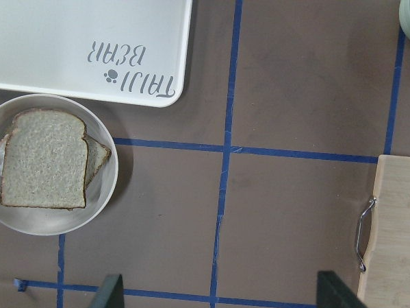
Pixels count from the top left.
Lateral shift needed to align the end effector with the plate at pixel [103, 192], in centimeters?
Left by 14.9 centimetres
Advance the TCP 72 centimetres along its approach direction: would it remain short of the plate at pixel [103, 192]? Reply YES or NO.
NO
